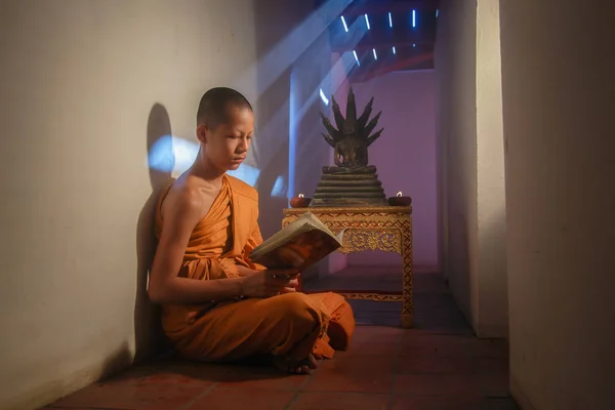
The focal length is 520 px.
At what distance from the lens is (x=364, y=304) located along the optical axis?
14.3 ft

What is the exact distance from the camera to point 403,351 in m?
2.73

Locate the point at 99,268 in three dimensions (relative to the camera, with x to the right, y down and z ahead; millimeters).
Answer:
(-884, 269, 2197)

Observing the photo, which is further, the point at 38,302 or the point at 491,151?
the point at 491,151

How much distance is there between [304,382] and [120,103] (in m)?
1.48

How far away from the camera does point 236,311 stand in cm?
239

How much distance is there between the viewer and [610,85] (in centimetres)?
104

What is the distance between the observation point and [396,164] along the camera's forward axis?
830 centimetres

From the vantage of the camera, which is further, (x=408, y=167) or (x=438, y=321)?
(x=408, y=167)

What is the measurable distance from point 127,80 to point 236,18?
1.59 m

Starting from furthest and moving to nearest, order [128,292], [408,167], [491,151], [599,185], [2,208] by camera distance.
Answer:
1. [408,167]
2. [491,151]
3. [128,292]
4. [2,208]
5. [599,185]

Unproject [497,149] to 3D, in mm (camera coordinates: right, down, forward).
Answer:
(1128, -331, 3061)

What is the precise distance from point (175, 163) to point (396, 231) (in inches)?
59.8

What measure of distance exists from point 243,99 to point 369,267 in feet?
18.0

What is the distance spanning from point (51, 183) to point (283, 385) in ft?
3.98

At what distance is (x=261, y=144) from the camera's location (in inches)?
172

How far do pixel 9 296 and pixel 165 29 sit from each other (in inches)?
63.3

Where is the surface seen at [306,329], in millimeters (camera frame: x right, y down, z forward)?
(-2, 558, 2312)

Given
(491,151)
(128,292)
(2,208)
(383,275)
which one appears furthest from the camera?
(383,275)

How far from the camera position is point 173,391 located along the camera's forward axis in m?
2.08

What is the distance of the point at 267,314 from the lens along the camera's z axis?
233 centimetres

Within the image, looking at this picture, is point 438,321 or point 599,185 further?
point 438,321

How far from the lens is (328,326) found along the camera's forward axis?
2.76 metres
